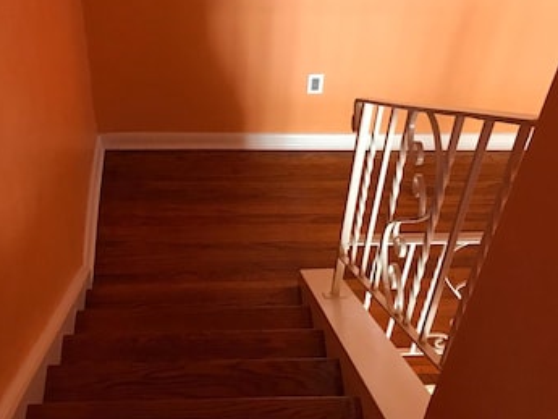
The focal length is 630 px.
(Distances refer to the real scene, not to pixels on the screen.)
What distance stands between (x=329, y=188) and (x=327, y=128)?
401 millimetres

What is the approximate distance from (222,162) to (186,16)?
87 cm

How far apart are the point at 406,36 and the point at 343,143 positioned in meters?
0.74

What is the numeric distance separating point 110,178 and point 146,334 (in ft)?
4.49

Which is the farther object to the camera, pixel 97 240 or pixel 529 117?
pixel 97 240

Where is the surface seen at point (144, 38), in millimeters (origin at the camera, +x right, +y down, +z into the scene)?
(-709, -906, 3262)

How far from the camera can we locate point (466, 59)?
3.48 meters

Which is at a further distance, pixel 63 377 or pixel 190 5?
pixel 190 5

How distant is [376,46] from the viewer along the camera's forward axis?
3.41 m

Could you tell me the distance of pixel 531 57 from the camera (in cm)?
349

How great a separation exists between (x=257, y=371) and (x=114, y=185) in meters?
1.75

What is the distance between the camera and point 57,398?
1948 millimetres

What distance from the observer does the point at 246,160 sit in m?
3.71

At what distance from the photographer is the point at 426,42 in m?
3.41

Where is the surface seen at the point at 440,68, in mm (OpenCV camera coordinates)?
(892, -782, 3507)

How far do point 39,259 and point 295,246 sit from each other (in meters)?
1.46

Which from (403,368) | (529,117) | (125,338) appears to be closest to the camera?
(529,117)

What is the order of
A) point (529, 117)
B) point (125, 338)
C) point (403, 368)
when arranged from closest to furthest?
1. point (529, 117)
2. point (403, 368)
3. point (125, 338)

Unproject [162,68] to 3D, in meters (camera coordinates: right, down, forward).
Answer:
(-0.64, -0.77, 3.38)

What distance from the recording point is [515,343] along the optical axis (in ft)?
3.51

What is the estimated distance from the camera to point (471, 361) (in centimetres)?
121

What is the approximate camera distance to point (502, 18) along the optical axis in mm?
3352

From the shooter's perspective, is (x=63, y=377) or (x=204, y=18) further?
(x=204, y=18)
